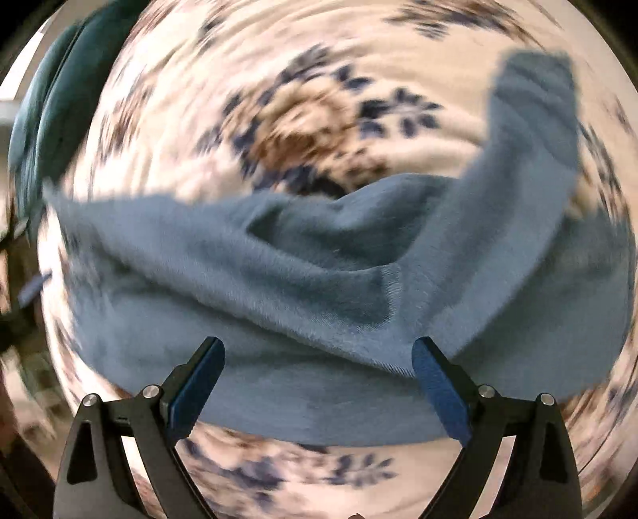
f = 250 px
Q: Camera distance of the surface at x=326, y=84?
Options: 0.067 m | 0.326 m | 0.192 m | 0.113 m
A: 0.192 m
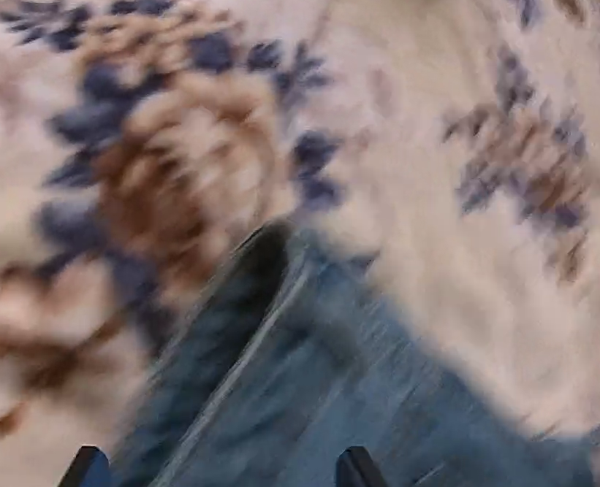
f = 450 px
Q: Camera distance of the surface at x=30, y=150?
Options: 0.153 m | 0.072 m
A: 0.153 m
